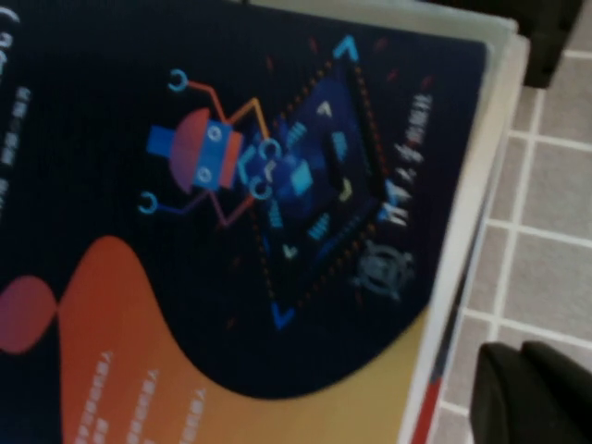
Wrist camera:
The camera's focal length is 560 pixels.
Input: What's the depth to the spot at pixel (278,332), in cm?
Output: 15.8 cm
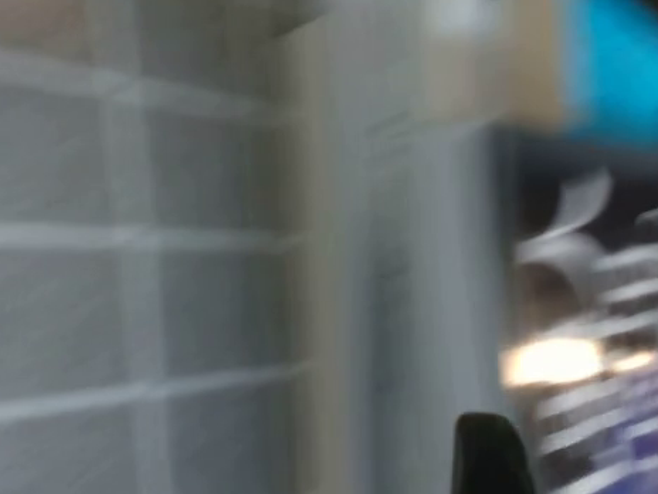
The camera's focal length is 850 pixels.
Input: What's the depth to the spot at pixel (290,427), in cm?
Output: 25.1 cm
